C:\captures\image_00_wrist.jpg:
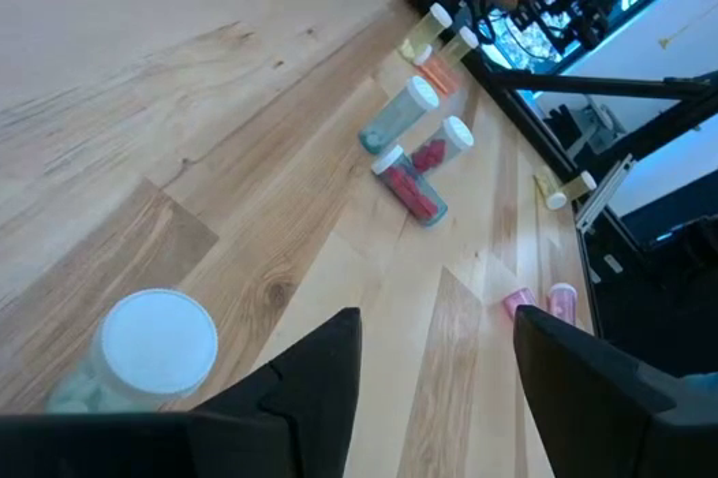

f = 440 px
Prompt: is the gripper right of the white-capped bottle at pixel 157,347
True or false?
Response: True.

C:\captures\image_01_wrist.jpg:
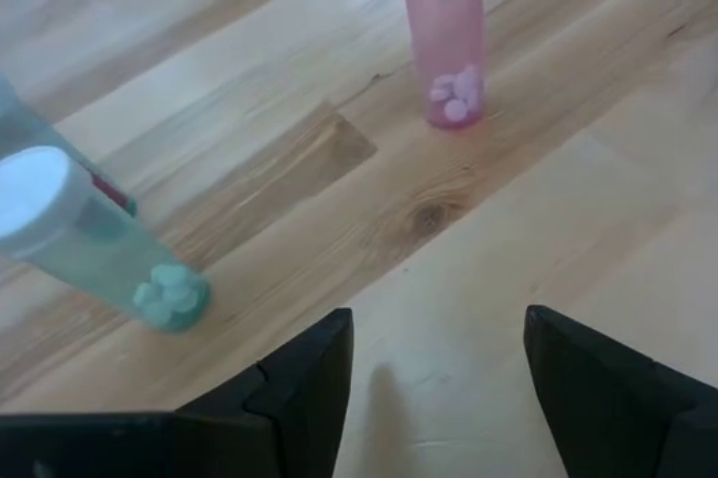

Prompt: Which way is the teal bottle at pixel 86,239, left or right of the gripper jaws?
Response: Left.

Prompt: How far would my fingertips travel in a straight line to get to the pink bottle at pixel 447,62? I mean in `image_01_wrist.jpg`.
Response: 0.086 m.

